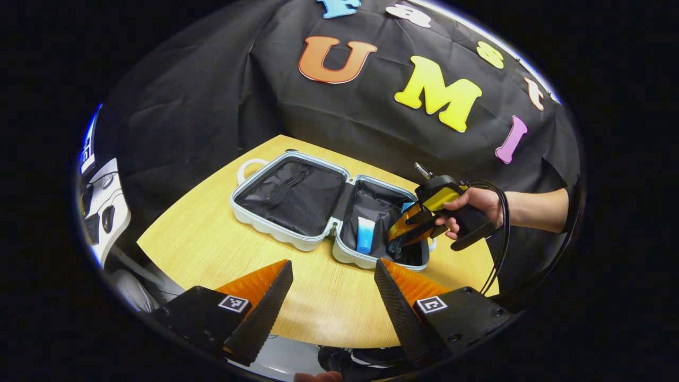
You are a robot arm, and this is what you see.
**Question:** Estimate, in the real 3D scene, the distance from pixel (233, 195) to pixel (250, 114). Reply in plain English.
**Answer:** About 622 mm.

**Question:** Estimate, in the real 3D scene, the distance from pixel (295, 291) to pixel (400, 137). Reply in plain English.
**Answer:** About 707 mm.

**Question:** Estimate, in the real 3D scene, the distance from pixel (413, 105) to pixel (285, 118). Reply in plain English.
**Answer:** About 568 mm.

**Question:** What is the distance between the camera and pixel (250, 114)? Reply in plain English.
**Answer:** 674 mm.

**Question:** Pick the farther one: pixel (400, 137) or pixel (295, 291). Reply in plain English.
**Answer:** Pixel (400, 137) is further away.

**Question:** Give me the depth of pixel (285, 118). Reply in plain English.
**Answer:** It's 695 mm away.

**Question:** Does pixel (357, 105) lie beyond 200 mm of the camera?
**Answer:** Yes

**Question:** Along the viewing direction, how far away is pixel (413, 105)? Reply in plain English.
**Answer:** Its depth is about 553 mm.

